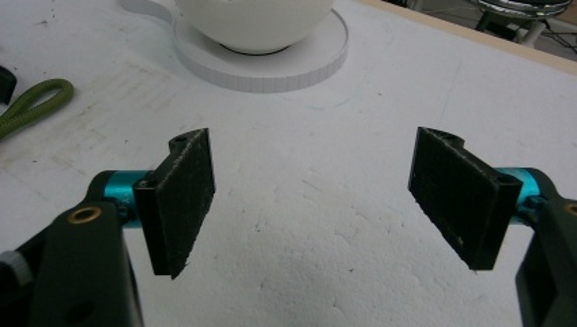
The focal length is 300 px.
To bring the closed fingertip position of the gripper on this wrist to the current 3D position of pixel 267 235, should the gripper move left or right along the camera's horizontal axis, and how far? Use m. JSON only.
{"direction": "left", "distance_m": 0.020}

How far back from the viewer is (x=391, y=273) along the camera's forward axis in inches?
6.16

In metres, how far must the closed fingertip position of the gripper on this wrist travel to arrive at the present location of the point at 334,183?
0.081

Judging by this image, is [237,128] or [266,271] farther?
[237,128]

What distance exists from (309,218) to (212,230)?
5.6 cm

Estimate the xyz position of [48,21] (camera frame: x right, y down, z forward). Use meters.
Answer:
(-0.237, -0.140, 0.291)

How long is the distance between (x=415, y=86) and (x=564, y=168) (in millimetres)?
122

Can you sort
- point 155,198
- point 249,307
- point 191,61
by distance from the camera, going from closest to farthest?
point 155,198, point 249,307, point 191,61

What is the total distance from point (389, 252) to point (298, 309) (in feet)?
0.195

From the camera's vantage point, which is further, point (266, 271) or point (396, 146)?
point (396, 146)

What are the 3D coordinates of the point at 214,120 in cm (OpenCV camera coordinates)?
(-5.5, -3.2, 21.9)

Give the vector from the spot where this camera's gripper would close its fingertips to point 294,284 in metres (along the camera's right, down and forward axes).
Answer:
(-0.005, 0.055, 0.038)

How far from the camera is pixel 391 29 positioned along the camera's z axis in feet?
1.050

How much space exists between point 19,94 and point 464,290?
1.073ft

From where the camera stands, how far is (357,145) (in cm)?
21.2

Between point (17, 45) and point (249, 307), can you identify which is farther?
point (17, 45)

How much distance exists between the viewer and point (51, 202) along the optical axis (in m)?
0.170

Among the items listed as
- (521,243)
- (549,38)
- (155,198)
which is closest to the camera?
(155,198)

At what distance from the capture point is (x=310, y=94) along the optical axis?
0.799 ft

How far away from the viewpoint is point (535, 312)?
62 mm

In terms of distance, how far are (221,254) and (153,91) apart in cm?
14.8

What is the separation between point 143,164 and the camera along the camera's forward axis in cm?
19.1

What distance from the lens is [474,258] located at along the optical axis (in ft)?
0.260

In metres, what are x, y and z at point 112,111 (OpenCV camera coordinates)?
(-0.131, -0.039, 0.219)

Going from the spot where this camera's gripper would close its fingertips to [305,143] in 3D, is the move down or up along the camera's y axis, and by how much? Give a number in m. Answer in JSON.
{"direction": "up", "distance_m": 0.020}

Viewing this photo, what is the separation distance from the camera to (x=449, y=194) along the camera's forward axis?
0.090 metres

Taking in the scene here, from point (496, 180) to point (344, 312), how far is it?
10.1 centimetres
